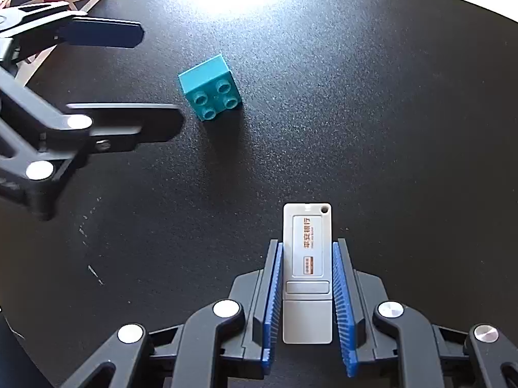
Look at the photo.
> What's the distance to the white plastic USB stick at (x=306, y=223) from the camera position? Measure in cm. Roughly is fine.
Looks like 12 centimetres.
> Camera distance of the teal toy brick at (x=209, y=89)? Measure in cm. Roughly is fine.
18 centimetres, roughly.
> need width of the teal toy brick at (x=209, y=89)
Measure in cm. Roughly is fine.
3 centimetres
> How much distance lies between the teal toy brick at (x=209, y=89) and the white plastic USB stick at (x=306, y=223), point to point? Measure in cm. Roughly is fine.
Best guess: 11 centimetres.
